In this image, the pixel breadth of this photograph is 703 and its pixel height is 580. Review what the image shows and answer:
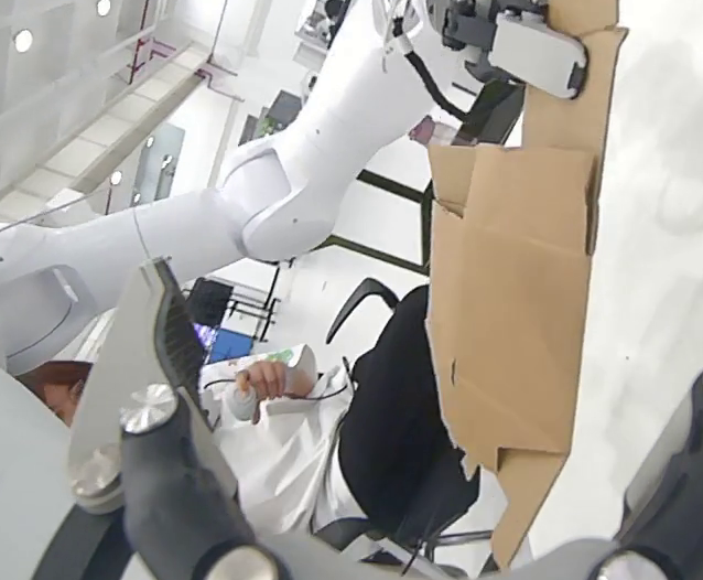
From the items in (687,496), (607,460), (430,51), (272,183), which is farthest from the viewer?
(272,183)

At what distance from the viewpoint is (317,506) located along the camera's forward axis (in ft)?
3.19

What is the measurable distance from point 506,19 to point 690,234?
0.23 metres

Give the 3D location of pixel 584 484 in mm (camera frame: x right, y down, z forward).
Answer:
(174, 149, 387)

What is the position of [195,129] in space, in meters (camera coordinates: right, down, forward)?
(-1.757, -1.822, 6.162)

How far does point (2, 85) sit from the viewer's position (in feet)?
17.25

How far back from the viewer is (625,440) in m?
0.35

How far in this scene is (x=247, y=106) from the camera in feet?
20.22

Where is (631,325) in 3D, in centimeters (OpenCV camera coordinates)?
(21.0, 2.9, 37.1)

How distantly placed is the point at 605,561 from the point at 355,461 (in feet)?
3.01

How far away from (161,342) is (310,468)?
0.94 meters

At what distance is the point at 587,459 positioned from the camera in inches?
15.28

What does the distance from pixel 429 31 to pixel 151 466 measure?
0.26m

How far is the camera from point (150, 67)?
20.928ft

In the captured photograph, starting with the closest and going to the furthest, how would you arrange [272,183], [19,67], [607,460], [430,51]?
[430,51] < [607,460] < [272,183] < [19,67]

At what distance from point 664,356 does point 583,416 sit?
97mm

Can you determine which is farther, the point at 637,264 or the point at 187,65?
the point at 187,65

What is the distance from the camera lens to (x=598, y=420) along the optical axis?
0.39m

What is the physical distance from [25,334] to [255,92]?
615.4 centimetres

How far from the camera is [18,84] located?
5.43 m

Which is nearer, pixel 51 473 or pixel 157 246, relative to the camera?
pixel 51 473

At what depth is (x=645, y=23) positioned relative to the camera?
42.8 cm

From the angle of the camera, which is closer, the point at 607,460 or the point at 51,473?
the point at 607,460
